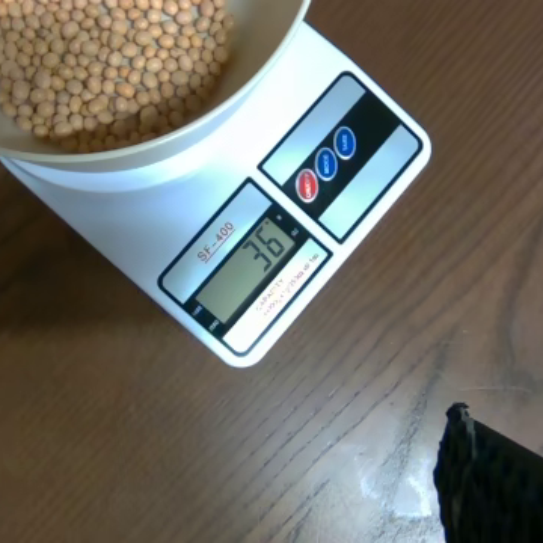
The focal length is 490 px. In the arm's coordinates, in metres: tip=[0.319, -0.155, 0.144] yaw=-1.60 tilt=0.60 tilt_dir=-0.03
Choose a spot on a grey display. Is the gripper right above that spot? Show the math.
Grey display: at (252, 257)
Going straight down, the gripper lands at: (212, 381)
Gap right in the picture ≈ 0.019 m
Gap up in the picture ≈ 0.061 m
Picture right, in the arm's axes = (cos(yaw), sin(yaw)) = (cos(-1.60), sin(-1.60)) = (-0.029, -1.000)
Picture up, in the arm's axes = (-sin(yaw), cos(yaw)) = (1.000, -0.029)
Move = gap right * picture right + gap up * picture up = 0.019 * (-0.029, -1.000) + 0.061 * (1.000, -0.029) = (0.060, -0.021) m
Goal = tip + move = (0.319, -0.155) + (0.060, -0.021) = (0.379, -0.176) m
Length of the move = sqrt(0.060^2 + (-0.021)^2) = 0.064 m
Lined up (within 0.02 m)? 0.064 >= 0.02, so no
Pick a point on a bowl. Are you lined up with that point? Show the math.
Bowl: at (270, 61)
Going straight down, the gripper lands at: (212, 381)
Gap right in the picture ≈ 0.018 m
Gap up in the picture ≈ 0.111 m
Picture right, in the arm's axes = (cos(yaw), sin(yaw)) = (cos(-1.60), sin(-1.60)) = (-0.029, -1.000)
Picture up, in the arm's axes = (-sin(yaw), cos(yaw)) = (1.000, -0.029)
Move = gap right * picture right + gap up * picture up = 0.018 * (-0.029, -1.000) + 0.111 * (1.000, -0.029) = (0.110, -0.021) m
Goal = tip + move = (0.319, -0.155) + (0.110, -0.021) = (0.429, -0.176) m
Length of the move = sqrt(0.110^2 + (-0.021)^2) = 0.112 m
Lined up (within 0.02 m)? 0.112 >= 0.02, so no
